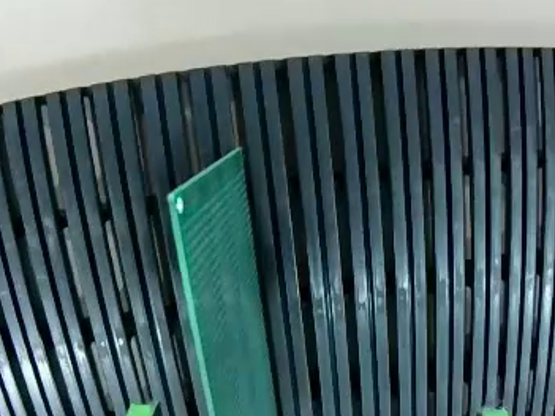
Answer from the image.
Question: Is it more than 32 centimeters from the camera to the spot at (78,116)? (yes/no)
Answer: no

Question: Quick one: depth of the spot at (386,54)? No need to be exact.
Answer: roughly 18 centimeters

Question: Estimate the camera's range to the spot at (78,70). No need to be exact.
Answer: roughly 19 centimeters

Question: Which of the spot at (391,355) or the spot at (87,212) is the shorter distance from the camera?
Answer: the spot at (87,212)

